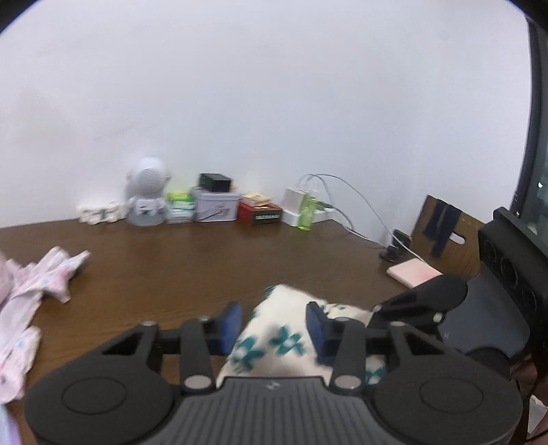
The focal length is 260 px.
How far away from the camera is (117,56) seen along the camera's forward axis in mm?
321

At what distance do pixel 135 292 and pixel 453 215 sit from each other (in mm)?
1054

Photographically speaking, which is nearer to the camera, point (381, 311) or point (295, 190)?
point (381, 311)

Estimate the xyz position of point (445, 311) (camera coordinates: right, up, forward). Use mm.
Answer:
(124, -49, 154)

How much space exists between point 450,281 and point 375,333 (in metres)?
0.130

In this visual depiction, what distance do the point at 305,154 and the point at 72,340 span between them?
2.303 ft

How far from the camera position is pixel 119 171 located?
1.448 feet

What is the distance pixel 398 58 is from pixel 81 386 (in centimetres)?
115.9

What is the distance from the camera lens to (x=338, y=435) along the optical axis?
4.0 cm

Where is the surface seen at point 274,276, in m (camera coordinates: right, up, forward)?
(-0.004, -0.050, 0.402)

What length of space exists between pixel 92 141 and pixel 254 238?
0.397 meters

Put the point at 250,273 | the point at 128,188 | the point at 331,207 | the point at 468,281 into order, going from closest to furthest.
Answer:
the point at 468,281 < the point at 250,273 < the point at 128,188 < the point at 331,207

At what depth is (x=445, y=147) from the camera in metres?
0.911

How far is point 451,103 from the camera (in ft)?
2.727

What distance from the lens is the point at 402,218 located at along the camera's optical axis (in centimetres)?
111.8

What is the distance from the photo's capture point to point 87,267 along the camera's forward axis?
292mm

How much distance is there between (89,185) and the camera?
40.9 cm

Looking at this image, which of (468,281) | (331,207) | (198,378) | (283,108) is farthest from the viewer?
(331,207)

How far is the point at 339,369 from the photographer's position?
0.212 feet

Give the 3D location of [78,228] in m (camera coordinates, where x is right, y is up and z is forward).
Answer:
(-0.376, 0.031, 0.378)

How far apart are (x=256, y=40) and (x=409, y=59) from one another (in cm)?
73.6

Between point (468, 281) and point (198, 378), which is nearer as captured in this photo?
point (198, 378)

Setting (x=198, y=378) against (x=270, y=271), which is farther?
(x=270, y=271)
